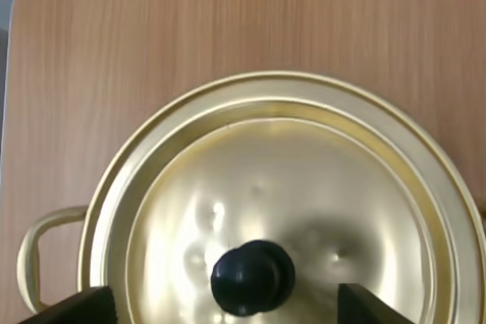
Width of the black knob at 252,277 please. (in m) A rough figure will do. Roughly 0.03 metres
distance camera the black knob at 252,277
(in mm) Roughly 134 millimetres
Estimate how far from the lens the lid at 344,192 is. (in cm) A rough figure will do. Roughly 16 centimetres
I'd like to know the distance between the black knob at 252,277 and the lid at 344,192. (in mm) Roughly 52 millimetres
